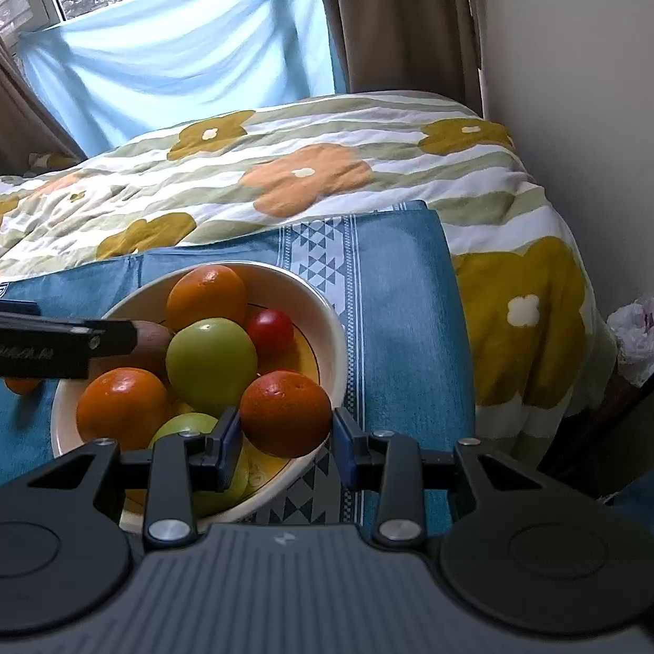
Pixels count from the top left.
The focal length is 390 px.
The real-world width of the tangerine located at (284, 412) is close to 0.031 meters.
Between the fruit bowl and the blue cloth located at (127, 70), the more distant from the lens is the blue cloth.
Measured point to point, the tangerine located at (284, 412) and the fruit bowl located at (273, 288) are 0.156 meters apart.
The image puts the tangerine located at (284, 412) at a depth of 0.128 meters.
